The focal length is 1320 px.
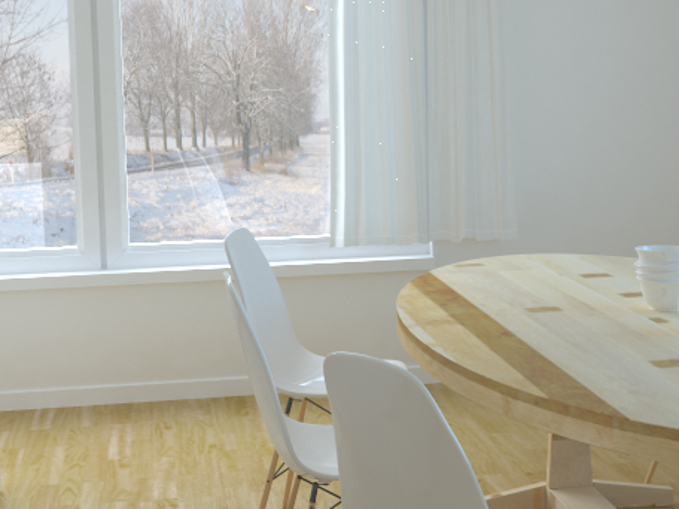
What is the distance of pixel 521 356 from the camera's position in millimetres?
2913

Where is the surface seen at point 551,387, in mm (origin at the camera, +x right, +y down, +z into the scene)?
(422, 264, 2639)

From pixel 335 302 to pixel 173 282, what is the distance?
0.68m

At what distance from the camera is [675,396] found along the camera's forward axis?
2.55m

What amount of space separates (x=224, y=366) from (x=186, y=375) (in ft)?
0.51

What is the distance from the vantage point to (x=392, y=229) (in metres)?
5.39

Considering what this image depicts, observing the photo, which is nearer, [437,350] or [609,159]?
[437,350]

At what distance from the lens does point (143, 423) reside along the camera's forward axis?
5.15 metres

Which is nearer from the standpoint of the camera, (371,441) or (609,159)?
(371,441)

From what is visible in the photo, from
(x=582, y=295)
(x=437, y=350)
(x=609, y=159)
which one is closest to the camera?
(x=437, y=350)

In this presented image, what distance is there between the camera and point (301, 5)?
543cm

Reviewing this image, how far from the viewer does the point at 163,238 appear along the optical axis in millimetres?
5486

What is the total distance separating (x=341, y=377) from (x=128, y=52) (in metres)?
3.38

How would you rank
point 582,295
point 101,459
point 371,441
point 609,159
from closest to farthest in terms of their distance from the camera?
point 371,441, point 582,295, point 101,459, point 609,159

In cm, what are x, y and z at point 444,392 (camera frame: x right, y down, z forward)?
(43, 57, 549)

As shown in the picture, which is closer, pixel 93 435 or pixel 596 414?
pixel 596 414

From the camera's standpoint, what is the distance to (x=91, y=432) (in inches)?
199

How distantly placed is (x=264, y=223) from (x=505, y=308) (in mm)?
2233

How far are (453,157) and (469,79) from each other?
0.33 metres

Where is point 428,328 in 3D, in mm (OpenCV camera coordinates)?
(217, 179, 3236)

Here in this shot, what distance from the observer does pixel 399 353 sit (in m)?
5.61

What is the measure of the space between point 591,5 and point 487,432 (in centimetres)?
189

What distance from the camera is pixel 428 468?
215 centimetres
